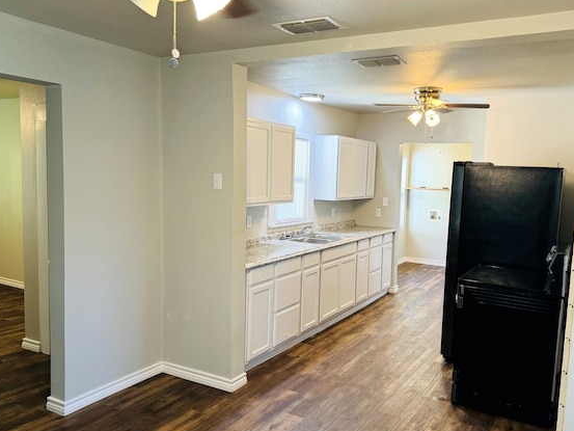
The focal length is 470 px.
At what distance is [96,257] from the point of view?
322 cm

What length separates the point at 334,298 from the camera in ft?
16.1

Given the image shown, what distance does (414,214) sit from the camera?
858 cm

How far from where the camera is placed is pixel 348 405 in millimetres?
3306

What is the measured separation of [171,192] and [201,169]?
343mm

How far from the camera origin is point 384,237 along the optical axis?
596 cm

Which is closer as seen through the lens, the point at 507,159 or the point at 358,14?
the point at 358,14

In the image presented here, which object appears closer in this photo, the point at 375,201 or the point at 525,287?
the point at 525,287

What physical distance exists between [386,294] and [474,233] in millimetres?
2846

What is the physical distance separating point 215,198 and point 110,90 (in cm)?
102

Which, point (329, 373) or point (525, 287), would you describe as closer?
point (525, 287)

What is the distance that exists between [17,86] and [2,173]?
6.03 ft

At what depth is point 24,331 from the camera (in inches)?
183

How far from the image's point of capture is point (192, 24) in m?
2.69

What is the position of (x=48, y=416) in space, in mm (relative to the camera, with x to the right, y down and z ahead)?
(-1532, 1294, 3060)

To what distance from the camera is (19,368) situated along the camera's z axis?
3824mm

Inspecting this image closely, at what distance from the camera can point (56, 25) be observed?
111 inches

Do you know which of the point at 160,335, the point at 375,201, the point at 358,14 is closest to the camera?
the point at 358,14

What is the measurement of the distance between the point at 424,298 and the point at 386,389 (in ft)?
9.30

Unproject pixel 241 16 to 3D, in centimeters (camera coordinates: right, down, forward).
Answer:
(-24, -106, 249)

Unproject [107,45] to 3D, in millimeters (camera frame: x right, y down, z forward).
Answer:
(-1204, -1143, 3178)

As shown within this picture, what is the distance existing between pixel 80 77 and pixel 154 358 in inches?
84.1

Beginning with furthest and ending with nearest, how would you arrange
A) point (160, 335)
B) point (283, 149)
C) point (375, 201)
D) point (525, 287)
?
1. point (375, 201)
2. point (283, 149)
3. point (160, 335)
4. point (525, 287)
